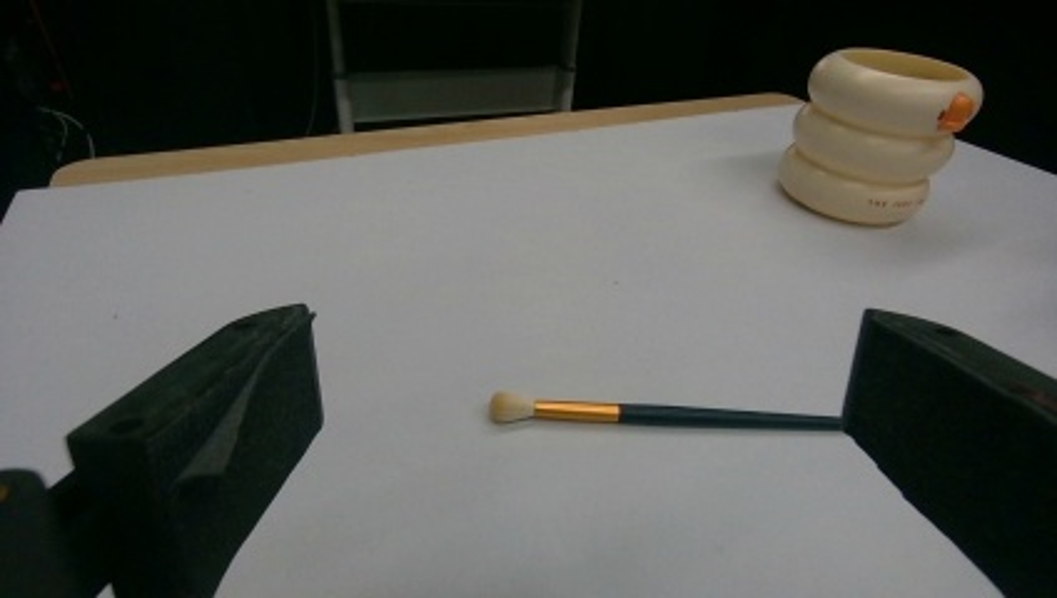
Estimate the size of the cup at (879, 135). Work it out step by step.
Physical size ≈ 13.0 cm
Endpoints: (851, 221), (907, 53)
Size in the image = √((907 − 851)² + (221 − 53)²) = 177 px
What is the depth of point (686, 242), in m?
0.351
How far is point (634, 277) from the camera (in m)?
0.316
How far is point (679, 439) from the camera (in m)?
0.224
